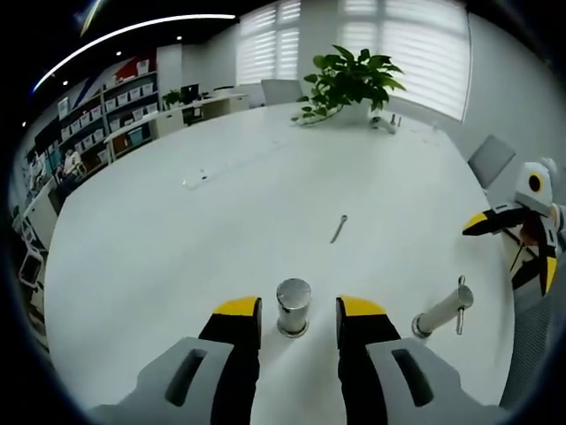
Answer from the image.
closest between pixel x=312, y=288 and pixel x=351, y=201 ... Pixel x=312, y=288
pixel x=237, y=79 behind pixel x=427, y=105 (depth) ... 1.6 meters
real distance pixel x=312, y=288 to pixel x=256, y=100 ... 3.8 meters
